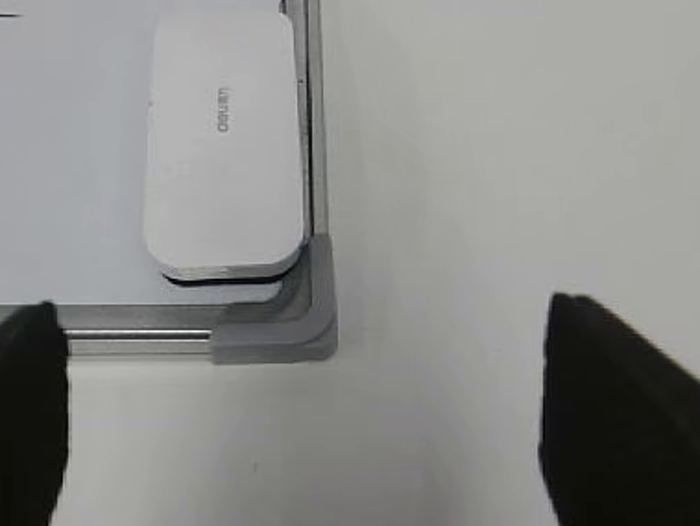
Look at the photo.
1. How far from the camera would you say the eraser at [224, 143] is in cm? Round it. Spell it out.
Thirty-four centimetres.
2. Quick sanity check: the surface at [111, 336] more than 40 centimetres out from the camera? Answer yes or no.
No.
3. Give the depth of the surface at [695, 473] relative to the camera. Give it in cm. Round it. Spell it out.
Nine centimetres.
